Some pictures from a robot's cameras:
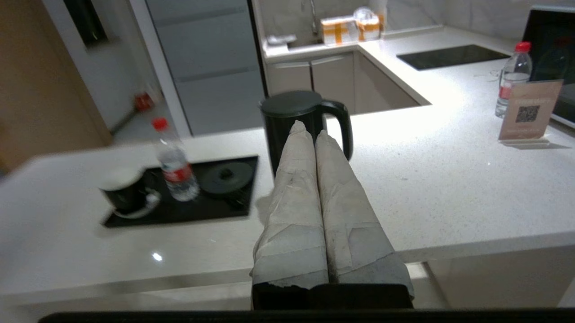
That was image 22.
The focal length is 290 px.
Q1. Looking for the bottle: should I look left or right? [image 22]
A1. Left

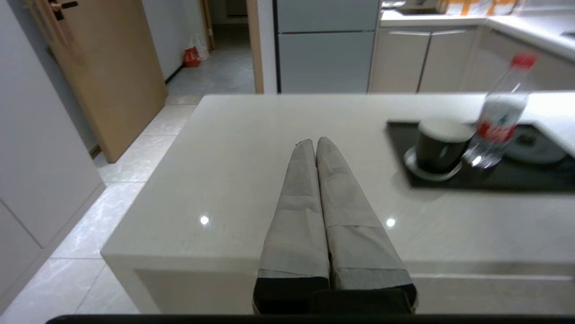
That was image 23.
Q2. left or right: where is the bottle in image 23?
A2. Right

